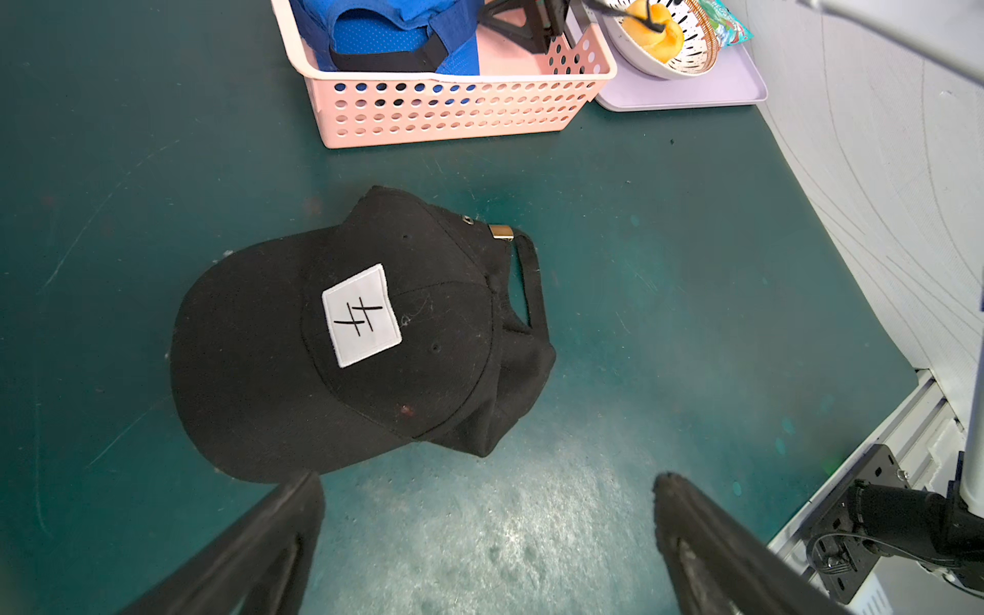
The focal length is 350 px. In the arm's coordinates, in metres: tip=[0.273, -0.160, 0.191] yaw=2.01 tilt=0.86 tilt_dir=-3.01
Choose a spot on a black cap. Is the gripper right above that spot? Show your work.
Black cap: at (278, 413)
Where the gripper would land: (404, 451)
Gap right in the image ~ -0.083 m
Gap up in the image ~ 0.023 m
Image right, in the arm's axes = (cos(yaw), sin(yaw)) = (cos(2.01), sin(2.01)) = (-0.425, 0.905)
Image up, in the arm's axes = (-sin(yaw), cos(yaw)) = (-0.905, -0.425)
Move = gap right * image right + gap up * image up = -0.083 * (-0.425, 0.905) + 0.023 * (-0.905, -0.425) = (0.014, -0.085) m
New position = tip + move = (0.273, -0.160) + (0.014, -0.085) = (0.287, -0.245) m
Length of the move = sqrt(0.014**2 + (-0.085)**2) = 0.086 m
Lined up (within 0.02 m)? 0.086 >= 0.02, so no
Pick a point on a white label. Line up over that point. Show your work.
White label: at (360, 316)
Where the gripper would land: (404, 451)
Gap right in the image ~ -0.040 m
Gap up in the image ~ 0.075 m
Image right, in the arm's axes = (cos(yaw), sin(yaw)) = (cos(2.01), sin(2.01)) = (-0.425, 0.905)
Image up, in the arm's axes = (-sin(yaw), cos(yaw)) = (-0.905, -0.425)
Move = gap right * image right + gap up * image up = -0.040 * (-0.425, 0.905) + 0.075 * (-0.905, -0.425) = (-0.051, -0.068) m
New position = tip + move = (0.273, -0.160) + (-0.051, -0.068) = (0.222, -0.228) m
Length of the move = sqrt((-0.051)**2 + (-0.068)**2) = 0.085 m
Lined up before the move (within 0.02 m)? 0.085 >= 0.02, so no
